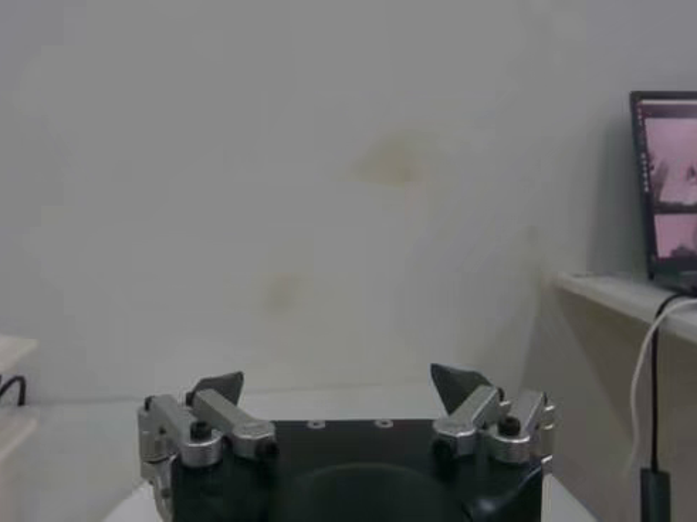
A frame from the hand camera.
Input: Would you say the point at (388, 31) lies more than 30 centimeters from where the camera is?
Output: yes
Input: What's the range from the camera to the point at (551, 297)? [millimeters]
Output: approximately 739 millimeters
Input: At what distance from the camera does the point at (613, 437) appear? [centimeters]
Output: approximately 81.4 centimeters
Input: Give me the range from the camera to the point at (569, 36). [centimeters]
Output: approximately 67.4 centimeters
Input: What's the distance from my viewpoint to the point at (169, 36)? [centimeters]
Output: approximately 56.2 centimeters
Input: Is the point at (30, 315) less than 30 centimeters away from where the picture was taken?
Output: no
